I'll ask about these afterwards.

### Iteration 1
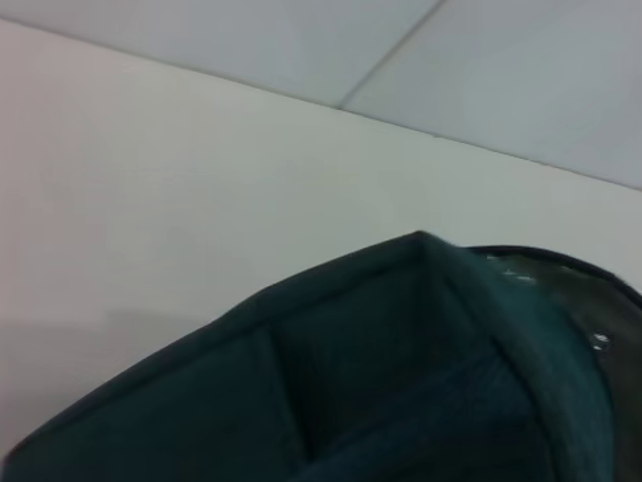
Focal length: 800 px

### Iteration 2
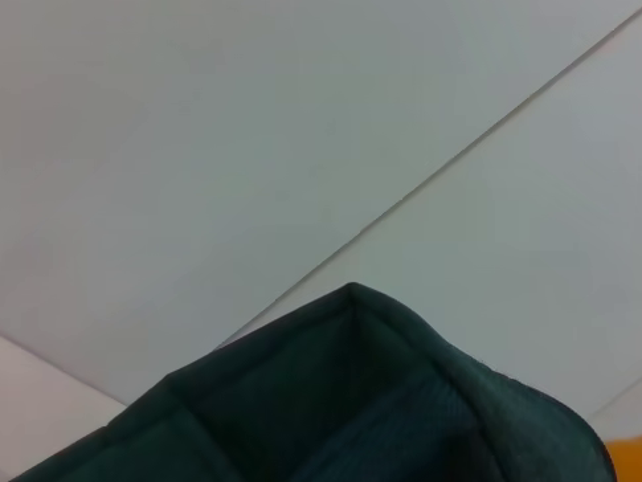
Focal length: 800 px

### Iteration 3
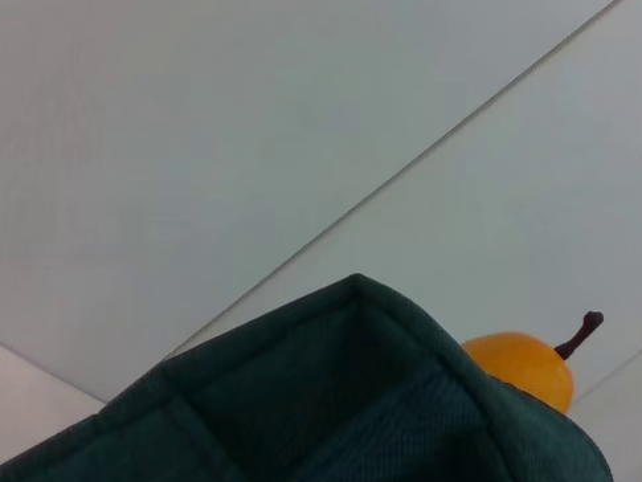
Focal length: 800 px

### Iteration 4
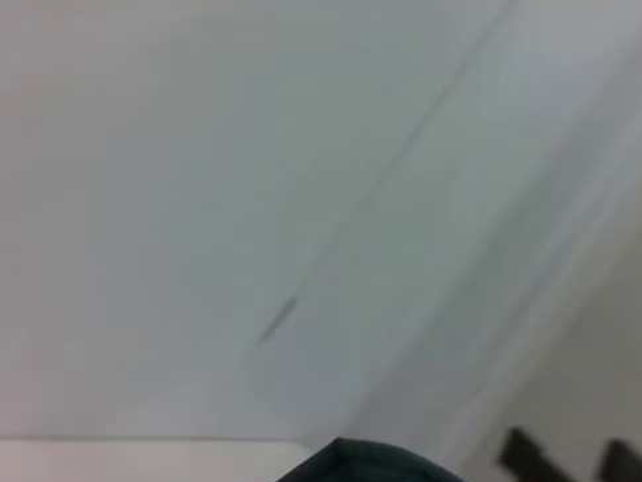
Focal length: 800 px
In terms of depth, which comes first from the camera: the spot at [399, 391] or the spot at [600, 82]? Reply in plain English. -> Comparing how far the spot at [399, 391] and the spot at [600, 82] are from the camera, the nearer is the spot at [600, 82].
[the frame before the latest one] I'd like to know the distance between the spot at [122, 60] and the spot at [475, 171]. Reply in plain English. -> The vector from the spot at [122, 60] to the spot at [475, 171] has a length of 232 millimetres.
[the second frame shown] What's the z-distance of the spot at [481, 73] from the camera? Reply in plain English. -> By my estimate, the spot at [481, 73] is 440 millimetres from the camera.
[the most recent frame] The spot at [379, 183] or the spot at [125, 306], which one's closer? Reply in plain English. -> Measured from the camera, the closer of the spot at [125, 306] and the spot at [379, 183] is the spot at [125, 306].
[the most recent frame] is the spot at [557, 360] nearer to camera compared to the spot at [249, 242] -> nope
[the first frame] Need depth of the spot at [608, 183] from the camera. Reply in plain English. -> By my estimate, the spot at [608, 183] is 758 millimetres from the camera.
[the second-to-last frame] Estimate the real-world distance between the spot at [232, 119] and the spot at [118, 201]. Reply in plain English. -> The spot at [118, 201] lies at a distance from the spot at [232, 119] of about 70 millimetres.
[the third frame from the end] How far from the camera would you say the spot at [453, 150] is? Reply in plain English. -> The camera's distance to the spot at [453, 150] comes out to 466 millimetres.
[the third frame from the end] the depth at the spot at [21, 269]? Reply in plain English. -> From the lens, the spot at [21, 269] is about 405 millimetres away.
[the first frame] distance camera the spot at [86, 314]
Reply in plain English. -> The spot at [86, 314] sits 341 millimetres from the camera.
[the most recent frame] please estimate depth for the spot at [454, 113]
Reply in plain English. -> The spot at [454, 113] lies at roughly 641 millimetres from the camera.
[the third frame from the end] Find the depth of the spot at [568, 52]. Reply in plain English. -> The camera sees the spot at [568, 52] at a depth of 455 millimetres.
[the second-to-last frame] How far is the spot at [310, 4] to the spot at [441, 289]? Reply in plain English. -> The estimated distance from the spot at [441, 289] to the spot at [310, 4] is 242 millimetres.
